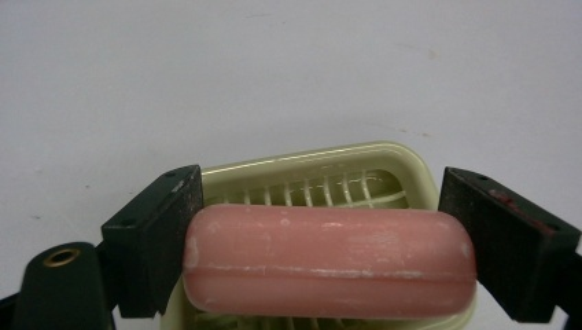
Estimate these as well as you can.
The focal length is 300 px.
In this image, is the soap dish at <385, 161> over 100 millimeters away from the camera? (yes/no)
yes
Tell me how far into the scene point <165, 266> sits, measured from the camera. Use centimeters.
7.2 centimeters
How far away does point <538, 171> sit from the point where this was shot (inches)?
7.0 inches
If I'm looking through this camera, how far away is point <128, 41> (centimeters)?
20.3 centimeters
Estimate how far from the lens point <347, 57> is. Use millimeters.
208 millimeters
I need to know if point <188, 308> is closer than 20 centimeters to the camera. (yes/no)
yes
